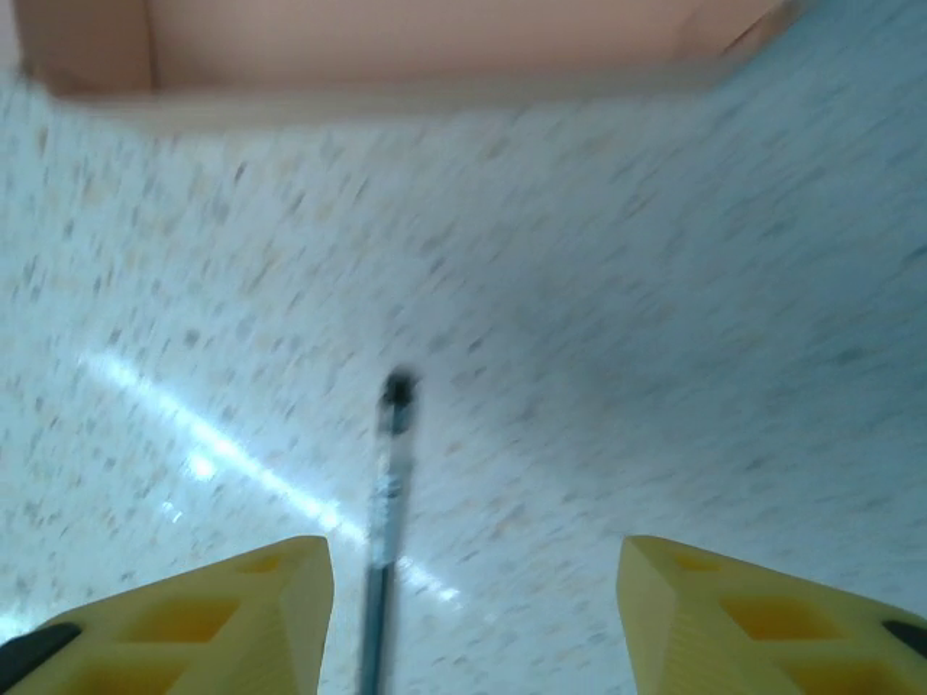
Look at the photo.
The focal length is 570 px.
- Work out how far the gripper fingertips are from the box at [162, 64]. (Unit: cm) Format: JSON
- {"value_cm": 15}
